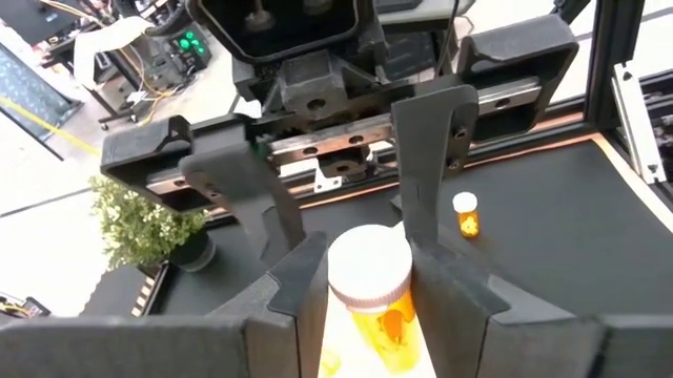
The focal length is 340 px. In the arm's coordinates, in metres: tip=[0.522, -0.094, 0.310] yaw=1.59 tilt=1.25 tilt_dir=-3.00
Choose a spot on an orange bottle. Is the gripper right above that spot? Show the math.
Orange bottle: at (374, 289)
Going straight down, the gripper lands at: (370, 251)
Error right in the picture: about 0.003 m
Error up in the picture: about -0.019 m
Picture right, in the arm's axes = (cos(yaw), sin(yaw)) = (cos(1.59), sin(1.59)) = (-0.019, 1.000)
Picture up, in the arm's axes = (-sin(yaw), cos(yaw)) = (-1.000, -0.019)
Move = error right * picture right + error up * picture up = 0.003 * (-0.019, 1.000) + (-0.019) * (-1.000, -0.019) = (0.019, 0.003) m
Target = tip + move = (0.522, -0.094) + (0.019, 0.003) = (0.541, -0.091) m
Length of the move = sqrt(0.019^2 + 0.003^2) = 0.019 m
Lined up (within 0.02 m)? 0.019 < 0.02, so yes
